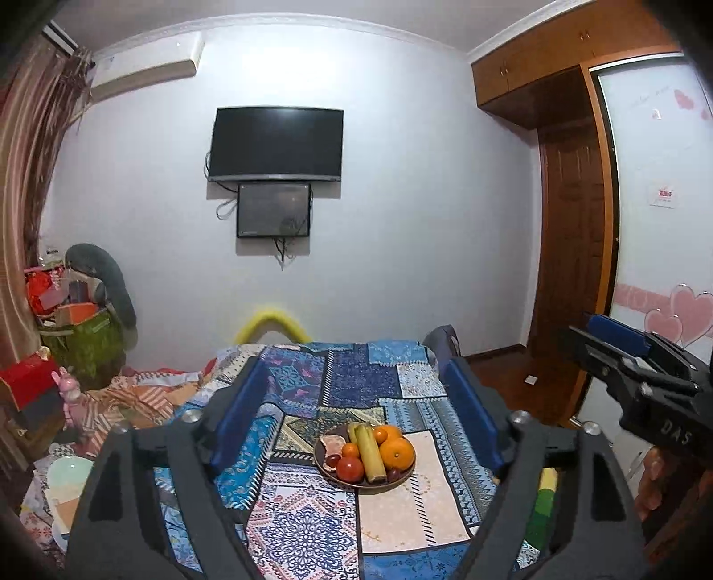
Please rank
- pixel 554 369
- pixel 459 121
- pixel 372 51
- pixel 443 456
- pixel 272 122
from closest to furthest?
1. pixel 443 456
2. pixel 272 122
3. pixel 372 51
4. pixel 459 121
5. pixel 554 369

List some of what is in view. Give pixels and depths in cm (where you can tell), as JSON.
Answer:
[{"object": "red tomato", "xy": [350, 469], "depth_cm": 37.7}, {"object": "TV", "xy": [276, 143], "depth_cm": 126.1}, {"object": "green bag", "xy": [85, 344]}, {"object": "yellow-green banana", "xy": [371, 451], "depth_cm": 40.5}, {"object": "round brown plate", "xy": [319, 462], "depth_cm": 41.4}, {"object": "patchwork cloth", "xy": [401, 504], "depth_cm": 34.0}]

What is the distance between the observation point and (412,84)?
1455 millimetres

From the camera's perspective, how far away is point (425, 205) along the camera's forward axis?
1.649m

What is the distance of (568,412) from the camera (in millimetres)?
1042

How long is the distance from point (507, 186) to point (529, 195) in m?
0.293

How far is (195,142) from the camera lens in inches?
46.40

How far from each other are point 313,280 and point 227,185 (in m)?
0.723

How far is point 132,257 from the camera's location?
3.875 feet

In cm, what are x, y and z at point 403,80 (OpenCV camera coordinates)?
(31.2, -139.0, 143.4)

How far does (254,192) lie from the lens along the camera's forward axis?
1280 millimetres

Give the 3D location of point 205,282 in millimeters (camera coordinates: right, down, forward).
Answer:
(-838, -33, 1356)

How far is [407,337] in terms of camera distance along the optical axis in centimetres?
179.0

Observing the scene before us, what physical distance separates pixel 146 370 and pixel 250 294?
0.905 metres

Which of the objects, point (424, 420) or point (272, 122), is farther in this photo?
point (272, 122)

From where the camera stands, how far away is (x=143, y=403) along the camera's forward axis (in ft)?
2.198

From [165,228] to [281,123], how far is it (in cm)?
85.6

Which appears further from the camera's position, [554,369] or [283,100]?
[554,369]
